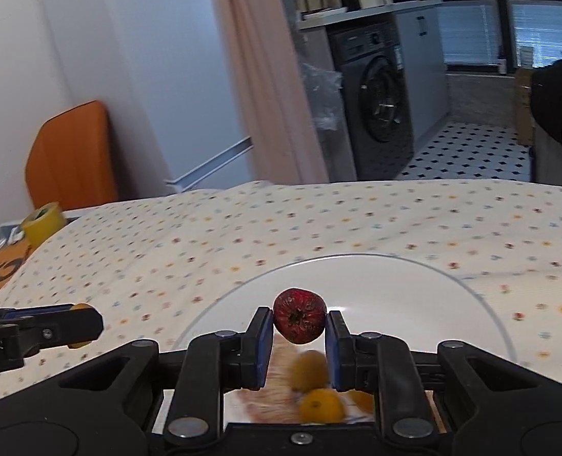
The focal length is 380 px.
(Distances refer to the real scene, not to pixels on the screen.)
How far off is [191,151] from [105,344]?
0.856 m

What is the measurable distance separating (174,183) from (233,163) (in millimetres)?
230

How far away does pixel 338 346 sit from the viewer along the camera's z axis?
10.3cm

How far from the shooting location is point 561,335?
0.199m

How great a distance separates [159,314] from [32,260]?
0.933ft

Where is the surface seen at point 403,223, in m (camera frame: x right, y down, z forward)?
(0.120, -0.004, 0.361)

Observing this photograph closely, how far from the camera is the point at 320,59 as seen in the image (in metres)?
1.458

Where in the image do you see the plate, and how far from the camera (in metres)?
(394, 283), 0.253 metres

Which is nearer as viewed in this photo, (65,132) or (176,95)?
(176,95)

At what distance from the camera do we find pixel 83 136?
3.513 ft

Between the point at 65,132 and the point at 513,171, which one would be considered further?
the point at 513,171

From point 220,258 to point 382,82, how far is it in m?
1.630

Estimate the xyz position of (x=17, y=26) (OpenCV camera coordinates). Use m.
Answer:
(-0.979, -0.730, 1.010)

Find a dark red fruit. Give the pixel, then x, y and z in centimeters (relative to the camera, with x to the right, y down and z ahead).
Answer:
[299,322], at (0.6, 3.4, 13.6)

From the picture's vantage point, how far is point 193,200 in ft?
1.722

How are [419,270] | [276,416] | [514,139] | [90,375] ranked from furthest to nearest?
[514,139], [419,270], [276,416], [90,375]

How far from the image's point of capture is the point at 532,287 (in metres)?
0.234

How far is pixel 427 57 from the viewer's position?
207.6 cm

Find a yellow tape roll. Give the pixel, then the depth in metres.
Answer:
(43, 219), 0.539 metres

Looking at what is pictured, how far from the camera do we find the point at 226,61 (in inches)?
43.91
